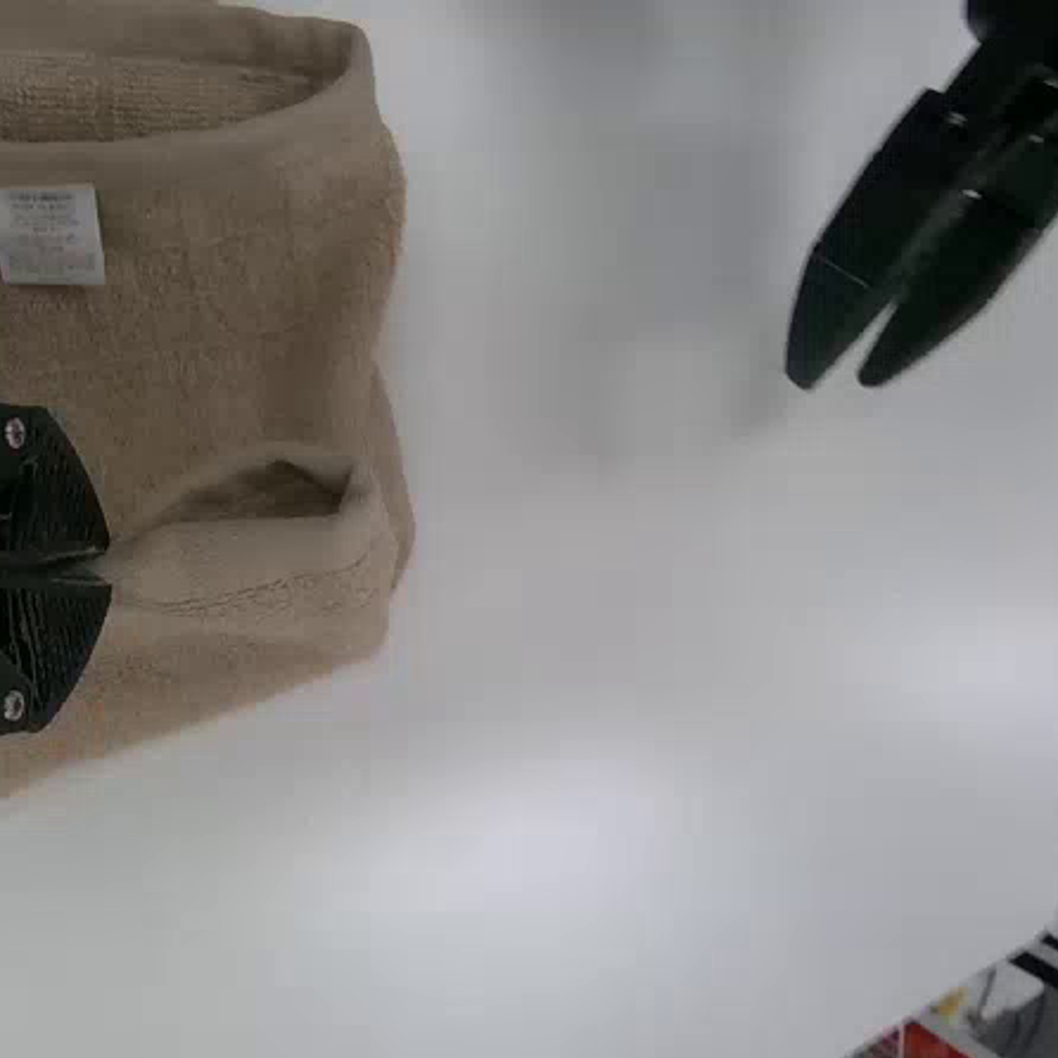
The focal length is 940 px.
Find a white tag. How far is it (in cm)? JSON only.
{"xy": [46, 236], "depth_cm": 26.8}
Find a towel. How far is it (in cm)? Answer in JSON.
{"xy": [209, 380], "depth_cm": 30.3}
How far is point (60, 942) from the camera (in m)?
0.322
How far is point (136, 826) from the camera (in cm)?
32.7
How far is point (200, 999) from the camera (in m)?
0.352
